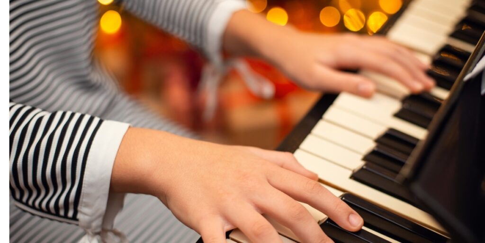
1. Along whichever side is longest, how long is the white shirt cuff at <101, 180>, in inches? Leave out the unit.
3.5
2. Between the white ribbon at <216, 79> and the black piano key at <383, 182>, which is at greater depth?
white ribbon
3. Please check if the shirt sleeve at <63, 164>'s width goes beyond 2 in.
yes
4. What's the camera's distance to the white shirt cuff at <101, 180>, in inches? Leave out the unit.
20.6
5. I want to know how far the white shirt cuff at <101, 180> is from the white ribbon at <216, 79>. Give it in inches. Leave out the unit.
14.4
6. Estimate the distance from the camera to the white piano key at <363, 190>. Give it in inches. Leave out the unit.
21.3
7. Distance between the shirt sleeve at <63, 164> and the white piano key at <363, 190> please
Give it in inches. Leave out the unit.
9.4
